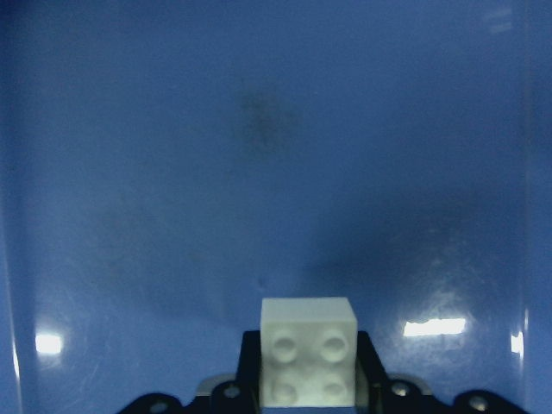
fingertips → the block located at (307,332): 2.7 centimetres.
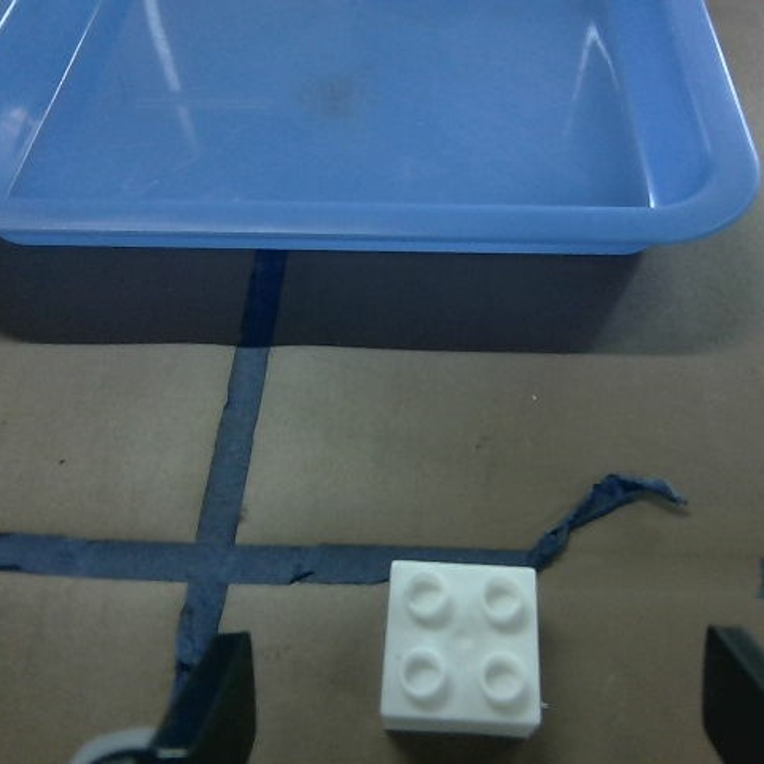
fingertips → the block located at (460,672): 1.0 centimetres.
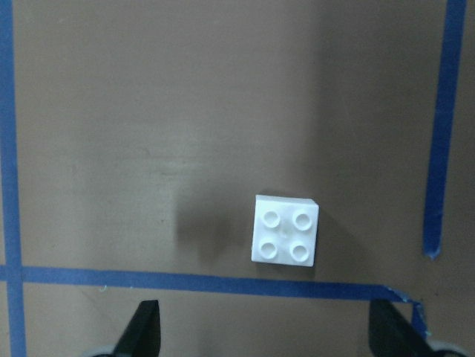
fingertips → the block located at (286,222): 4.1 centimetres.
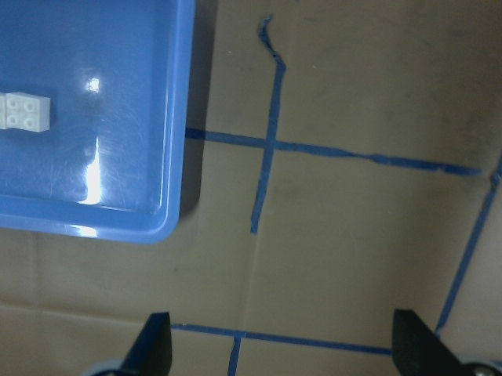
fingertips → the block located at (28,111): 32.1 centimetres.
